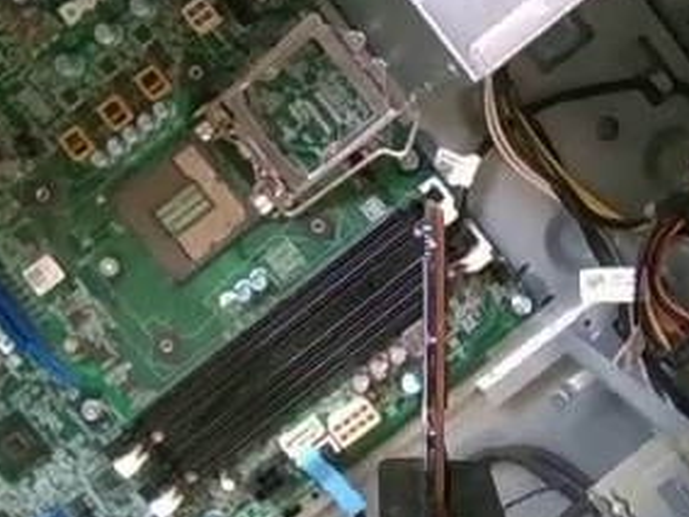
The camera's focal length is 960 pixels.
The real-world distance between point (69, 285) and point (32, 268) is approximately 1.5 centimetres.
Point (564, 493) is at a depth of 39.6 centimetres.
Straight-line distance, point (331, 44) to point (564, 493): 20.6 centimetres.
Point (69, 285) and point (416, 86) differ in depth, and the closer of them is point (416, 86).
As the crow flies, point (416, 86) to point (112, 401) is 17.2 centimetres.
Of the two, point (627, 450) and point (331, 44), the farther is point (627, 450).
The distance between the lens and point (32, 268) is 37.2 centimetres.
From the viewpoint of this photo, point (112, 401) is 37.9 centimetres away.
